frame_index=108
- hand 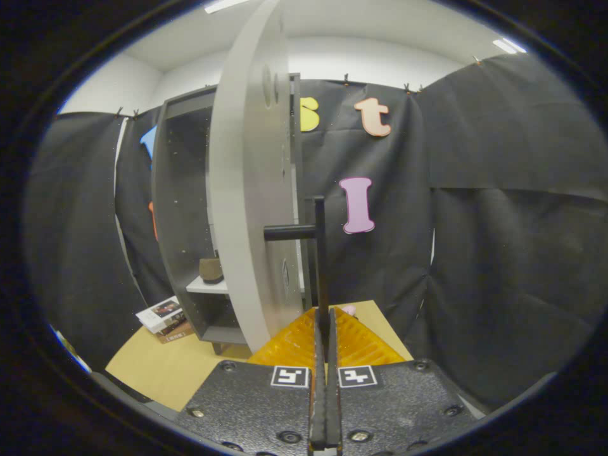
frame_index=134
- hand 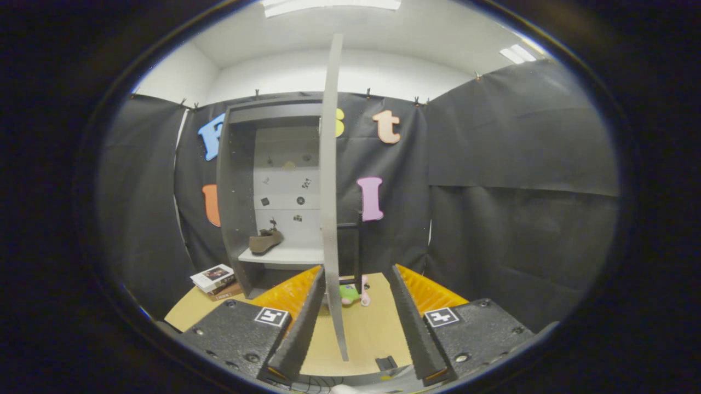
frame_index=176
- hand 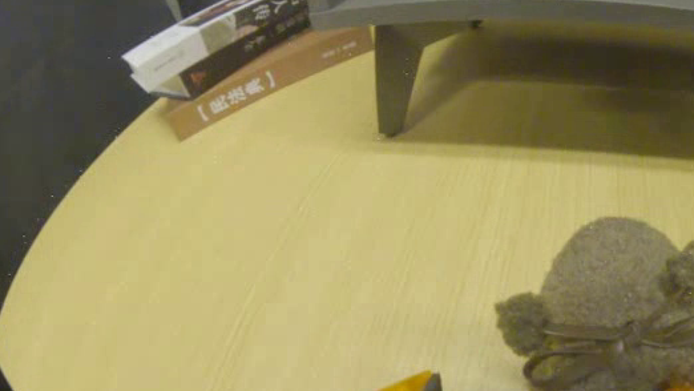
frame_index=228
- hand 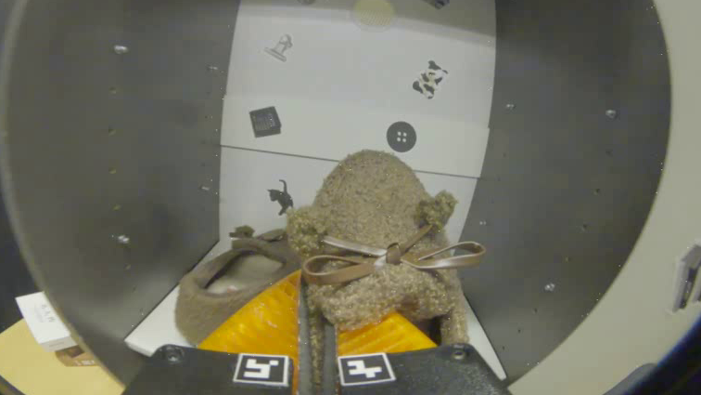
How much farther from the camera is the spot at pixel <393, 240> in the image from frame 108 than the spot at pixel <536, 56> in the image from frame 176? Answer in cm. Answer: 69.6
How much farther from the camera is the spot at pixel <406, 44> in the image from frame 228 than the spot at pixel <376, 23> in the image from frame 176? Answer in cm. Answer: 9.8
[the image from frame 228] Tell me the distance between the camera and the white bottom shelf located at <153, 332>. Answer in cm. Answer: 21.5
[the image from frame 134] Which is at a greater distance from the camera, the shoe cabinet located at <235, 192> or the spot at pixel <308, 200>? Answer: spot at pixel <308, 200>
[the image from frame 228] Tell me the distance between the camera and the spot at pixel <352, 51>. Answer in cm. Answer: 34.4
